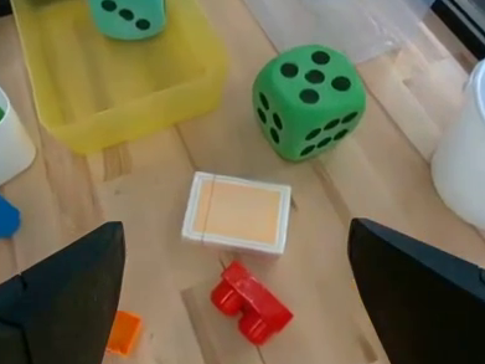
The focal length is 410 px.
(1) Compute the distance between the fingertips and the orange-faced card pack @ [236, 213].
Options: 0.257 m | 0.450 m
Solution: 0.257 m
(2) How much do the fingers need to go left or right to get in line with the red block @ [249, 301]?
Options: left: 0.022 m | right: 0.022 m
Solution: right: 0.022 m
(3) How far ahead of your fingertips is the red block @ [249, 301], counting only the way the gripper faces?
Options: 0.078 m | 0.017 m | 0.167 m | 0.037 m
Solution: 0.167 m
